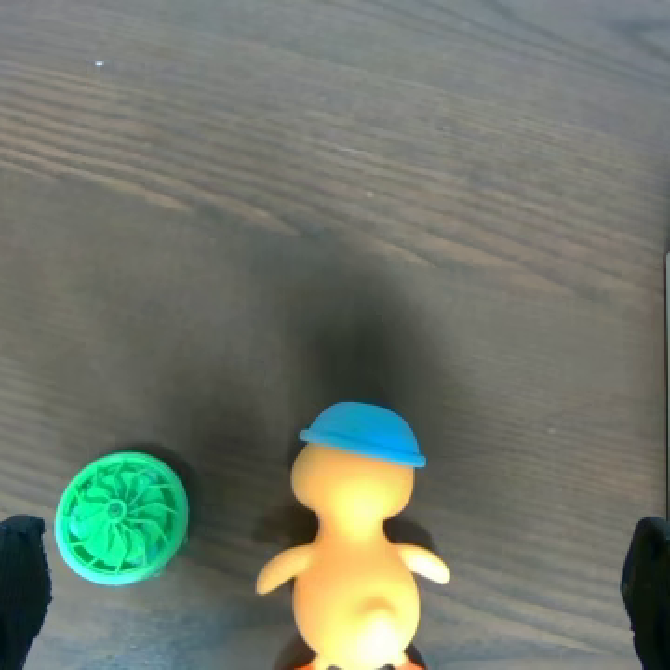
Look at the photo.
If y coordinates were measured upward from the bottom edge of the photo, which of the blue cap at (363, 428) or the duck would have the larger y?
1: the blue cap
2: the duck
1
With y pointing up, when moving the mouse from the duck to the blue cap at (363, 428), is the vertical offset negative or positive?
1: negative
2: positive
2
